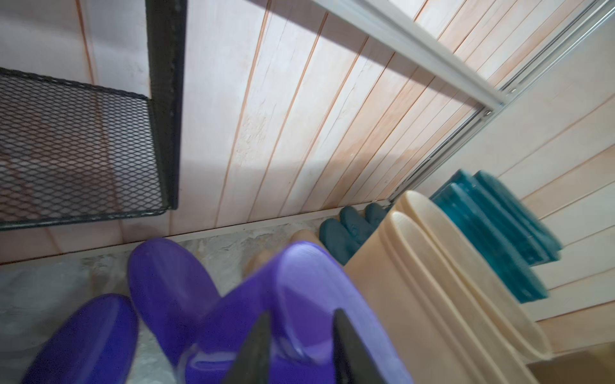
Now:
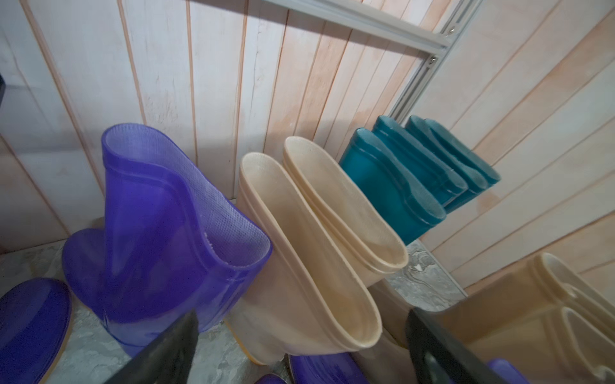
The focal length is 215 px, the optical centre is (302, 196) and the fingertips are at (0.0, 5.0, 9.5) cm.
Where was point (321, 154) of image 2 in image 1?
[439, 214]
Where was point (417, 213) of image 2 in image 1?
[522, 286]
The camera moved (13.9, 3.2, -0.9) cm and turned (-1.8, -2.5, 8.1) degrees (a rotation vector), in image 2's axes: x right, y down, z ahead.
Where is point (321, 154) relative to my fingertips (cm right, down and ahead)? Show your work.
In image 1: (439, 214)
Lens distortion: small
With the camera's turn undone = (439, 214) rotated by (1.8, 2.5, -8.1) degrees = (453, 187)
Parallax in x = 453 - 321 = 132 px
Pixels from centre = 453 - 302 = 151 px
Depth = (focal length * move right - pixels from centre * move ahead) / parallax = (215 * 13.9 - 151 * (-0.9)) / 132 = (2988.5 - (-135.9)) / 132 = 3124.4 / 132 = 23.7 cm
Right of the camera ~ 2.2 cm
Down from the camera ~ -4.3 cm
Offset = (right, down, depth) - fingertips = (2.2, -4.3, 23.7) - (0.0, 5.0, 9.5) = (2.2, -9.3, 14.2) cm
Would closing now pinch that exact spot? no
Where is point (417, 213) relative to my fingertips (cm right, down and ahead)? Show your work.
In image 1: (522, 286)
Lens distortion: small
With the camera's turn undone = (522, 286) rotated by (1.8, 2.5, -8.1) degrees = (550, 249)
Parallax in x = 550 - 417 = 133 px
Pixels from centre = 550 - 302 = 248 px
Depth = (focal length * move right - pixels from centre * move ahead) / parallax = (215 * 13.9 - 248 * (-0.9)) / 133 = (2988.5 - (-223.2)) / 133 = 3211.7 / 133 = 24.1 cm
Right of the camera = (x - centre x) * depth / focal length = (417 - 302) * 24.1 / 215 = 12.9 cm
Down from the camera = (y - centre y) * depth / focal length = (213 - 196) * 24.1 / 215 = 1.9 cm
Offset = (right, down, depth) - fingertips = (12.9, 1.9, 24.1) - (0.0, 5.0, 9.5) = (12.9, -3.1, 14.6) cm
Would closing now pinch that exact spot? no
